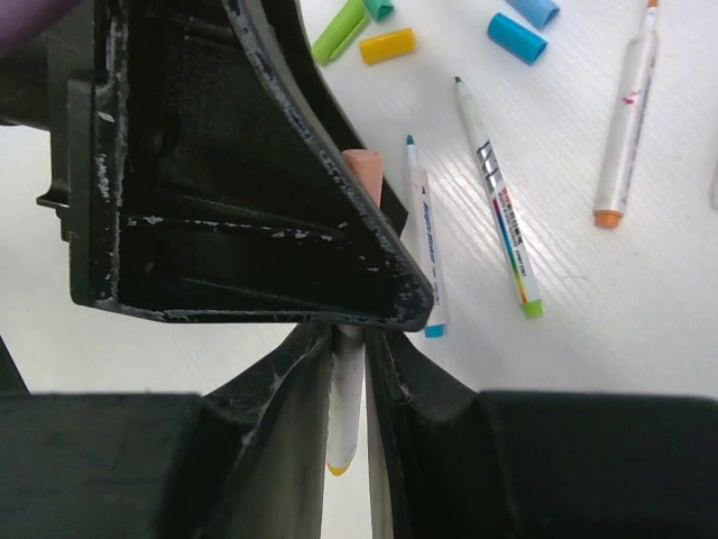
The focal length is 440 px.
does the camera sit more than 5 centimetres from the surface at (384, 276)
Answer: yes
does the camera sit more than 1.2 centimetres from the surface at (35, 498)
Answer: yes
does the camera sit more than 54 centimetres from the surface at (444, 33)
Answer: no
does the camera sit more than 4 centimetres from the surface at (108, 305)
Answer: yes
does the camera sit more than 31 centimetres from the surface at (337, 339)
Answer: no
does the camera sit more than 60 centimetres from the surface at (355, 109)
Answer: no
